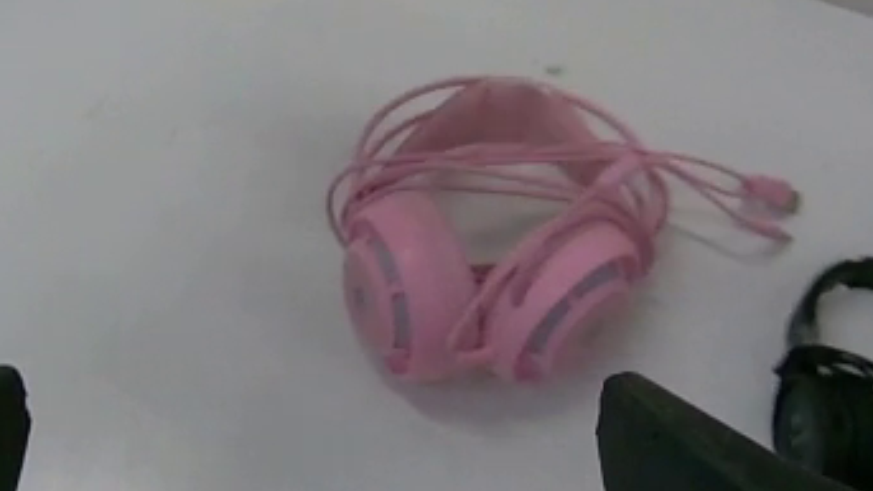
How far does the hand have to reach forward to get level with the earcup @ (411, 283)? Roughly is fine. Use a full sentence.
Along the tool axis, the earcup @ (411, 283) sits beyond the tool tip by 24 centimeters.
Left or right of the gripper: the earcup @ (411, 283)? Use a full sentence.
The side of the gripper that the earcup @ (411, 283) is on is the right.
